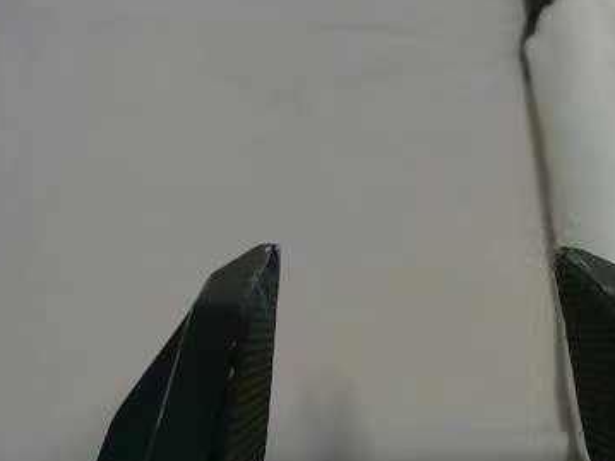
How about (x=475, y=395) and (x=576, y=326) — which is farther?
(x=475, y=395)

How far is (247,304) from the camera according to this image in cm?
9.1

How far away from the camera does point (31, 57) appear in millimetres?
452

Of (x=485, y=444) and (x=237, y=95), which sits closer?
(x=485, y=444)

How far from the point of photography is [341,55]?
444mm

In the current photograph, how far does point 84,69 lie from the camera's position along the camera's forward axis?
44.5 centimetres

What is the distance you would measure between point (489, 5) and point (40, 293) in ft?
1.090

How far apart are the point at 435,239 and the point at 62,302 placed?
19.5 cm

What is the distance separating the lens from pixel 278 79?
0.436 meters

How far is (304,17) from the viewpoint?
0.462m

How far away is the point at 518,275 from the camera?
14.34 inches

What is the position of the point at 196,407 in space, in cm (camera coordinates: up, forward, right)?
(-1.9, 7.8, -1.2)

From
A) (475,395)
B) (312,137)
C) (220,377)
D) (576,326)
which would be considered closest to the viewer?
(220,377)

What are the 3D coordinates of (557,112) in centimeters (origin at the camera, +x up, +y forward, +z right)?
(6.9, 40.0, 14.7)

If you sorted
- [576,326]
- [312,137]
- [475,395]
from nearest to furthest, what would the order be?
[576,326], [475,395], [312,137]

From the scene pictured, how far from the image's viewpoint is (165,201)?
0.396m

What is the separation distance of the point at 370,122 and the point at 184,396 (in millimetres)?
352

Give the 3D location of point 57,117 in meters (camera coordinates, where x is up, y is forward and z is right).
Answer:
(0.068, 0.427, -0.148)

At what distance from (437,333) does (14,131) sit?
27.1 centimetres

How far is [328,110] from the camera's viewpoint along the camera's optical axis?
423mm

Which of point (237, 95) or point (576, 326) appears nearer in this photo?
point (576, 326)

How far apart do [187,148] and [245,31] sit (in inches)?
3.87

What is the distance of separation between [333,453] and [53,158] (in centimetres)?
22.6
